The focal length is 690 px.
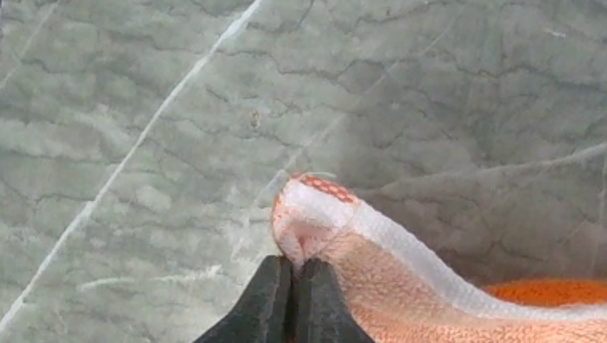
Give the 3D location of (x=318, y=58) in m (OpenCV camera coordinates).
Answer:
(0.004, -0.028, 0.170)

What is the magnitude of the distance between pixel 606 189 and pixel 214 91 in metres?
0.10

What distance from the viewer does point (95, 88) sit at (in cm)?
18.8

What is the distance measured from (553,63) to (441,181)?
0.04 meters

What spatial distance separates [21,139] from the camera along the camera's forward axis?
199mm

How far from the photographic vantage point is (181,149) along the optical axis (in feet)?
0.61

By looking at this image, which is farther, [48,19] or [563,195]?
[48,19]

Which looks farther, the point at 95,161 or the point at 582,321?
the point at 95,161

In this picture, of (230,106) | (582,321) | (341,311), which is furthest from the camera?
(230,106)

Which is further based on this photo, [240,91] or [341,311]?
[240,91]

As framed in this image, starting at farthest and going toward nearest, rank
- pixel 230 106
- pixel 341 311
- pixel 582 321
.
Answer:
pixel 230 106 → pixel 582 321 → pixel 341 311

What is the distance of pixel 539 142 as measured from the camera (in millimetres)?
161

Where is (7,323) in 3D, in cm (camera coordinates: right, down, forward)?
(-9.3, 4.8, 21.8)

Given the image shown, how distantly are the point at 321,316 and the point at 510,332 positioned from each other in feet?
0.25

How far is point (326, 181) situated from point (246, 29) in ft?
0.14

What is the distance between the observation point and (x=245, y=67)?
176 millimetres

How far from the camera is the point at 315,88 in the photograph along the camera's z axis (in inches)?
6.79

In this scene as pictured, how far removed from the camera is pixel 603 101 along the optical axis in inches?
6.11

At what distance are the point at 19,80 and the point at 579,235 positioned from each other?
0.504 ft

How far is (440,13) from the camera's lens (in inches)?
6.30

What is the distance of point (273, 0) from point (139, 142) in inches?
2.12

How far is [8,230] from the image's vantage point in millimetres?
208

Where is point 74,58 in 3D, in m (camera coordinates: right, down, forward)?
(-0.061, -0.030, 0.188)
